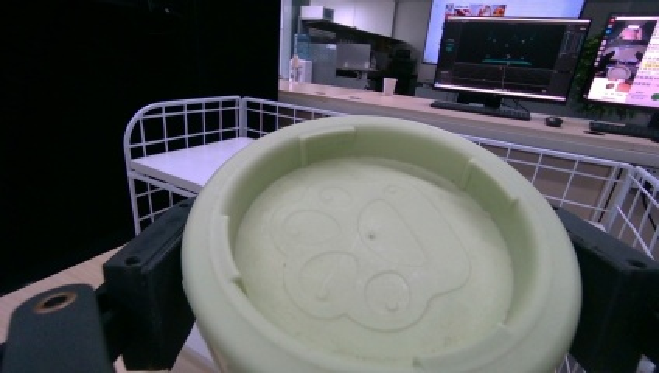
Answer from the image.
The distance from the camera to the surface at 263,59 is 48.5in.
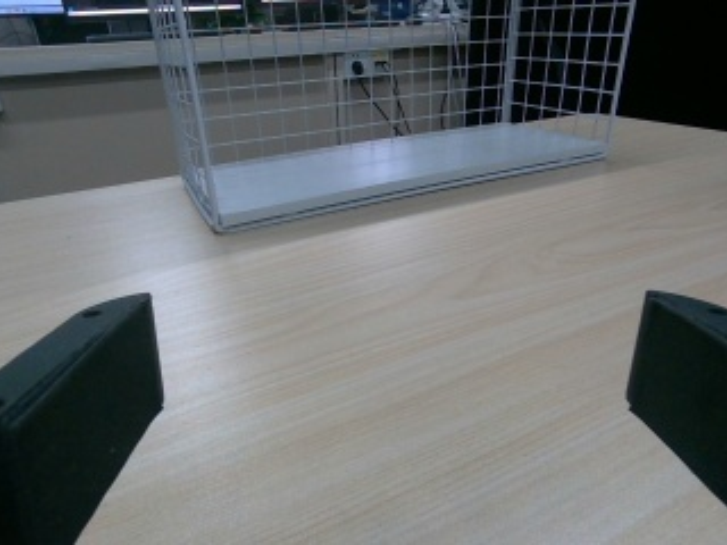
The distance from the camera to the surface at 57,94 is 52.7in.
